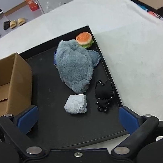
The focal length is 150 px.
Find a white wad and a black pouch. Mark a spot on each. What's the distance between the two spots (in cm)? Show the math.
White wad: at (76, 104), depth ≈ 30.7 cm
Black pouch: at (104, 93), depth ≈ 30.8 cm
Difference in the image plane ≈ 6.3 cm
Depth difference = 30.8 − 30.7 = 0.1 cm
Distance = √(difference in the image plane² + depth difference²) = √(6.3² + 0.1²) = 6.3 cm
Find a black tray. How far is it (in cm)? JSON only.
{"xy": [46, 69], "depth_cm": 44.3}
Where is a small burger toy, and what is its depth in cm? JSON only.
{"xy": [84, 39], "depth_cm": 42.4}
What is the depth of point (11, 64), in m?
0.409
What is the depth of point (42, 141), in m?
0.305
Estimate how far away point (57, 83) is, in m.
0.396
